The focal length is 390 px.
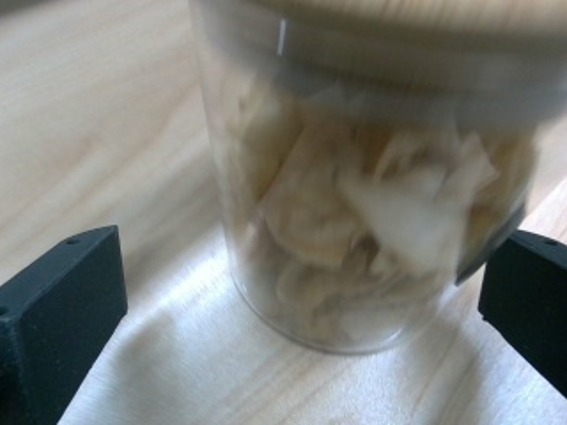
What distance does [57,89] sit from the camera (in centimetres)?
18.4

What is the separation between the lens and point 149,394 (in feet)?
0.366

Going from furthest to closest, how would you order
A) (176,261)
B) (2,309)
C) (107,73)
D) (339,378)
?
(107,73) > (176,261) > (339,378) > (2,309)

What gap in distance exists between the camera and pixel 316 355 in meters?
0.097

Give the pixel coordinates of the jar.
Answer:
(371,177)

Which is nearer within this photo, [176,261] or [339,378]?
[339,378]

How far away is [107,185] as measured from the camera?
0.499 ft

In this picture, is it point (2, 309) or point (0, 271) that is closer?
point (2, 309)

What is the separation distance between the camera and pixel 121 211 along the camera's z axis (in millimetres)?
144

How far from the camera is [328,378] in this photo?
0.094 m

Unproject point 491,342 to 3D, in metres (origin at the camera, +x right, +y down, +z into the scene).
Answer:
(0.054, 0.034, 0.101)

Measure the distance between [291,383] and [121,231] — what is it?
7.8cm

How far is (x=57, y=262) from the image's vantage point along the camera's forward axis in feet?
0.234

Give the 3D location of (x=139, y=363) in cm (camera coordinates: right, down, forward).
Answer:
(-4.4, 4.6, 11.6)

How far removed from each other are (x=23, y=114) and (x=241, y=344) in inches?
6.05

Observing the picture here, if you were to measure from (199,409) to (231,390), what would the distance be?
0.010 m

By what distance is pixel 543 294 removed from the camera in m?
0.080

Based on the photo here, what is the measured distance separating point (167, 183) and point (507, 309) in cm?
12.2
